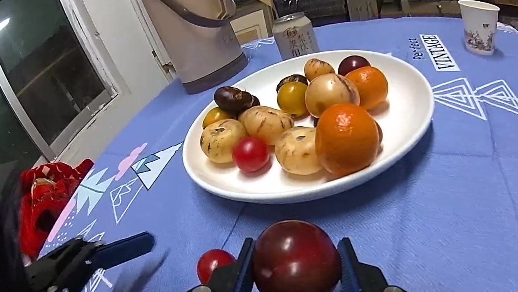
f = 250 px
Question: If the image were rotated 90 degrees counterclockwise, would the paper cup be below or above the red tomato located at x=251, y=155? Format: JSON
Answer: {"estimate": "above"}

Question: Pushing the white oval plate located at x=419, y=110 leftward: does that bring it nearer the image centre? Format: JSON
Answer: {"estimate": "yes"}

Question: To nest the red tomato located at x=251, y=155 onto the paper cup, which horizontal direction must the red tomato located at x=251, y=155 move as the camera sees it: left or right? Format: JSON
Answer: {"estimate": "right"}

Question: Counting sideways only, which of the tall beige thermos jug or the dark red plum sits farther from the right side of the frame? Format: JSON
Answer: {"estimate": "the tall beige thermos jug"}

Question: Which way would a fan aimed from the dark red plum at the tall beige thermos jug push the air, right or left as seen by the camera? Format: JSON
Answer: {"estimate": "left"}

Question: With depth measured from the camera, does `depth(the tall beige thermos jug) > depth(the dark red plum)` hold? Format: JSON
Answer: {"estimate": "yes"}

